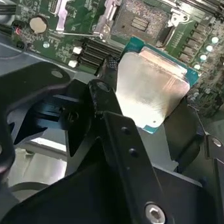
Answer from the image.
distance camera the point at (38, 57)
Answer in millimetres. Around 339 mm
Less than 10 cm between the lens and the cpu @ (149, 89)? No
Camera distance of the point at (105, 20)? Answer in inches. Around 11.8 in
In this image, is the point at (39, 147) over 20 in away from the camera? No
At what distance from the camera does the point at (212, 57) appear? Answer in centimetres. Around 32.4 cm
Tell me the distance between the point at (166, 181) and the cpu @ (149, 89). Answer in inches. Around 2.8 in
